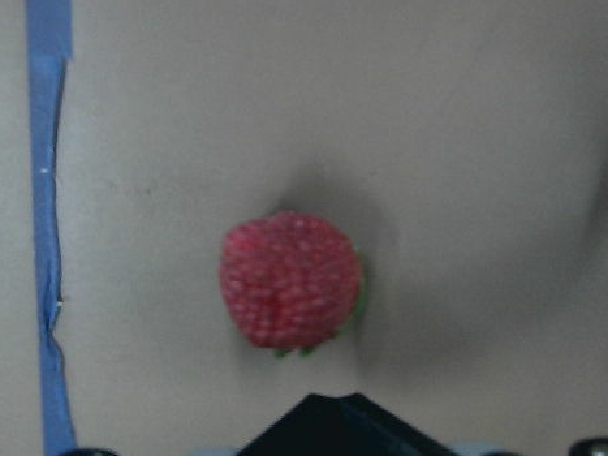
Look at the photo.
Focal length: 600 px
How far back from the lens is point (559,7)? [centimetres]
Approx. 13.3 centimetres.

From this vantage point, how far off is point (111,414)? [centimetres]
Approx. 17.0 centimetres.

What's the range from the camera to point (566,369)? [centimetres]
Approx. 16.9 centimetres.

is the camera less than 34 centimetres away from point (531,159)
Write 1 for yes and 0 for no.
1

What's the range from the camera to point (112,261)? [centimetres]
Approx. 15.3 centimetres.

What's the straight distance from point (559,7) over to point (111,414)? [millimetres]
Approx. 154 millimetres.

